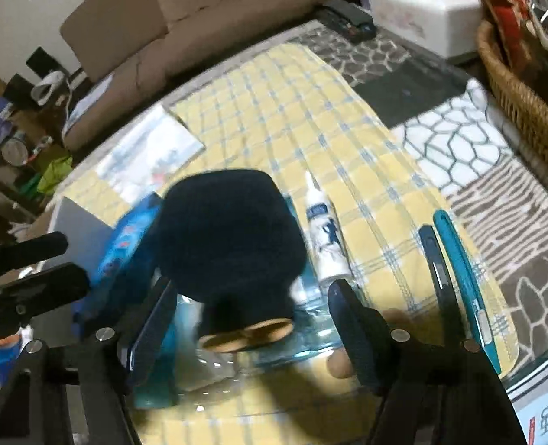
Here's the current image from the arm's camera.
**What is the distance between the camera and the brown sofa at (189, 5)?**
It's roughly 93.5 cm from the lens.

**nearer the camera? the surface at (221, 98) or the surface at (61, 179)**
Pretty sure it's the surface at (221, 98).

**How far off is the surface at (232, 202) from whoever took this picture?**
Looks like 21.5 cm.

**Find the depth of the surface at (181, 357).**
It's roughly 17.8 cm from the lens.

